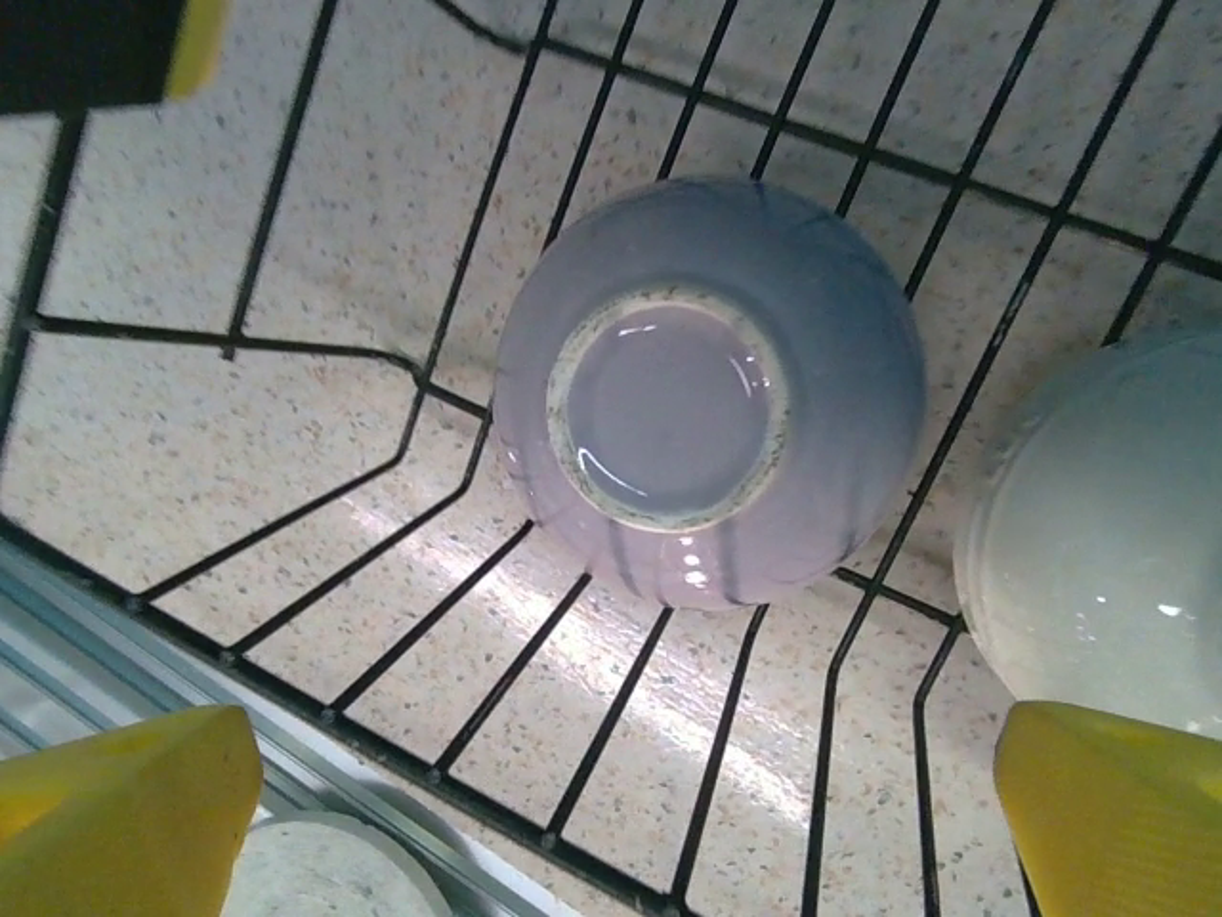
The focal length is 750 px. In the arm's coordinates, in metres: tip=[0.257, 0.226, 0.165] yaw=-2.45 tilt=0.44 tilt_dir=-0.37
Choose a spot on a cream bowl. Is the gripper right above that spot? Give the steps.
Cream bowl: pixel (1117, 535)
Going straight down, the gripper lands at: (729, 535)
Gap right in the picture ≈ 0.079 m
Gap up in the picture ≈ 0.017 m
Picture right, in the arm's axes = (cos(yaw), sin(yaw)) = (cos(-2.45), sin(-2.45)) = (-0.770, -0.638)
Picture up, in the arm's axes = (-sin(yaw), cos(yaw)) = (0.638, -0.770)
Move = gap right · picture right + gap up · picture up = 0.079 · (-0.770, -0.638) + 0.017 · (0.638, -0.770) = (-0.050, -0.063) m
Target = tip + move = (0.257, 0.226) + (-0.050, -0.063) = (0.207, 0.163) m
Length of the move = √((-0.050)² + (-0.063)²) = 0.080 m
Lined up (within 0.02 m)? 0.080 ≥ 0.02, so no
